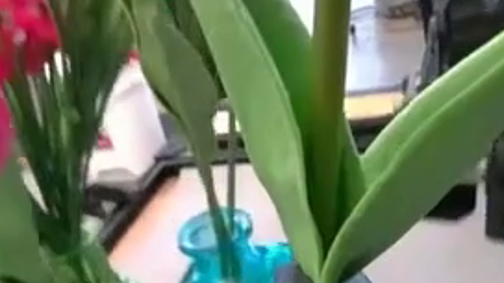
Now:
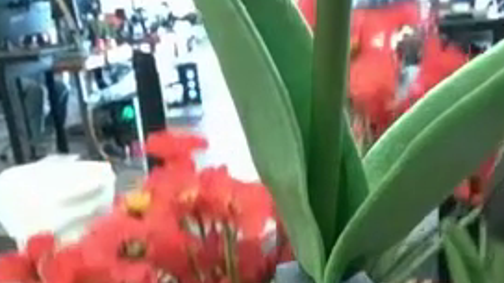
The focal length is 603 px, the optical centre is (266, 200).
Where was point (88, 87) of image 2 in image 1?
out of view
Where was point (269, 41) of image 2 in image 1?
moved
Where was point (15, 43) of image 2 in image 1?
out of view
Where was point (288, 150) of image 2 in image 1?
moved
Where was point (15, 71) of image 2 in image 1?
out of view
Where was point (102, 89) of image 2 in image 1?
out of view
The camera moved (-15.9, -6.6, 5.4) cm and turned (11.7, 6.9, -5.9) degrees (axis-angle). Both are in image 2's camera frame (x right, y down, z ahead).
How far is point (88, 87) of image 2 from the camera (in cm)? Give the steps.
Match in image 1: out of view, so can't triangulate
Depth by eye ≈ 383.8 cm
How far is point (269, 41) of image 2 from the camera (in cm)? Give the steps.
Match in image 1: it moved, so can't triangulate
Depth by eye ≈ 9.9 cm
